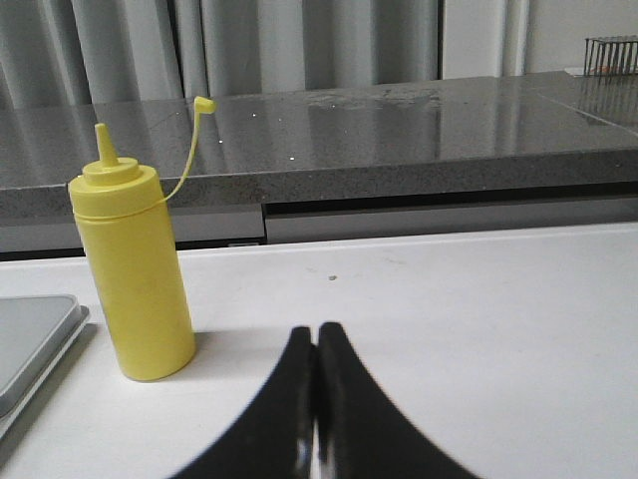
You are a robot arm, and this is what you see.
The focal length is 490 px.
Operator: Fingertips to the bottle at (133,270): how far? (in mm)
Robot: 273
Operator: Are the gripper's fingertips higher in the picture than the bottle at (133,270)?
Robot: no
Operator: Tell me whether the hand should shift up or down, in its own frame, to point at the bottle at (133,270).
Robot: down
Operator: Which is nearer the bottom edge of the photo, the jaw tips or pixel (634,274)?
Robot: the jaw tips
